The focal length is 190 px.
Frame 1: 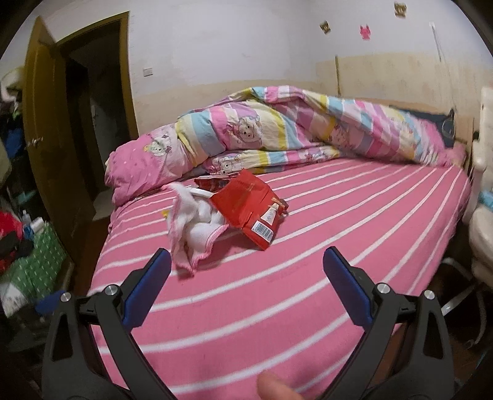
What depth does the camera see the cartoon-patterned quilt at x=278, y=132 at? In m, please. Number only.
0.676
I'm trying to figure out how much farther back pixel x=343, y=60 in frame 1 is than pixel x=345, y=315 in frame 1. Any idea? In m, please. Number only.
1.263
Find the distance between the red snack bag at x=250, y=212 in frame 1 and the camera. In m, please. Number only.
0.362
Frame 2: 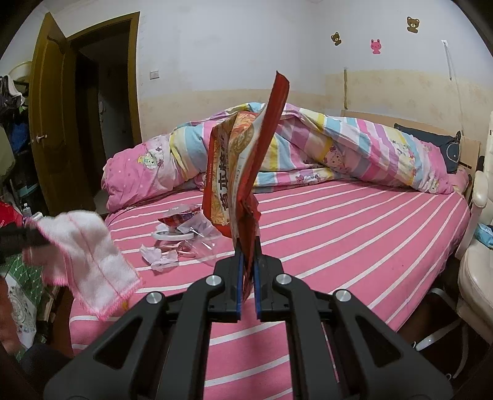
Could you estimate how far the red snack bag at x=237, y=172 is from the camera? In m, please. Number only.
0.102
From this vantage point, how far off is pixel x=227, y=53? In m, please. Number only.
1.469
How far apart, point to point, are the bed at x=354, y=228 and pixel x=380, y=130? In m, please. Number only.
0.625
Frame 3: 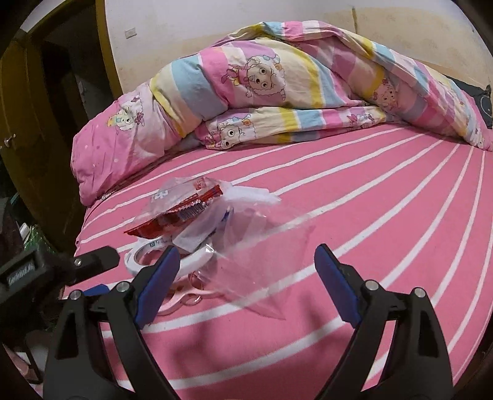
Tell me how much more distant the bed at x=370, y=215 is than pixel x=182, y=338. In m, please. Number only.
0.081
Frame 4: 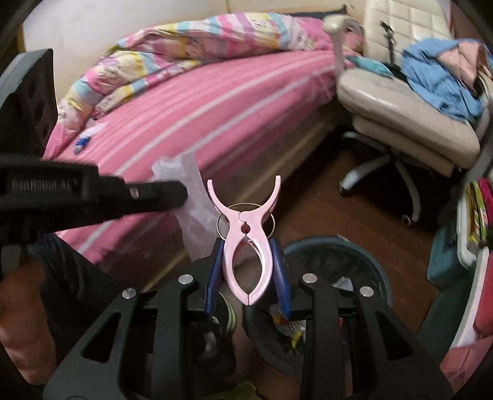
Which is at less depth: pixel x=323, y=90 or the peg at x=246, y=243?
peg at x=246, y=243
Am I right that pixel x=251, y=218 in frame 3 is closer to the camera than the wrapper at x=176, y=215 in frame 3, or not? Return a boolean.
False
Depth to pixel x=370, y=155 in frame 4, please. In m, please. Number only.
0.842
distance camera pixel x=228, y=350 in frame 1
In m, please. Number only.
0.178
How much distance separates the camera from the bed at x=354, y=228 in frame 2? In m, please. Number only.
0.462
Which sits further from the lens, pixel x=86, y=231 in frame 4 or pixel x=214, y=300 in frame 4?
pixel x=86, y=231 in frame 4
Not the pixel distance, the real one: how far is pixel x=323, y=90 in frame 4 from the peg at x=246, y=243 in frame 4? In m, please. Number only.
0.669
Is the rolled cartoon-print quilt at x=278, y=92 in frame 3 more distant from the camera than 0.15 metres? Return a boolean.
True
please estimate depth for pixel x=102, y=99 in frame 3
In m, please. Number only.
2.400
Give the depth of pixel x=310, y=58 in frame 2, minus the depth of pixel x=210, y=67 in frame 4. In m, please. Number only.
1.053
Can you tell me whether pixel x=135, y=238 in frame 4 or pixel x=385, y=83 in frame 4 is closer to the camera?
pixel x=135, y=238 in frame 4
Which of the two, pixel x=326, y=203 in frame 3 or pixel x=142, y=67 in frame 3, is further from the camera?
pixel x=142, y=67 in frame 3
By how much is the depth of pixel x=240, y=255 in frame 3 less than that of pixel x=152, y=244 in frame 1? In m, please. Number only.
0.154
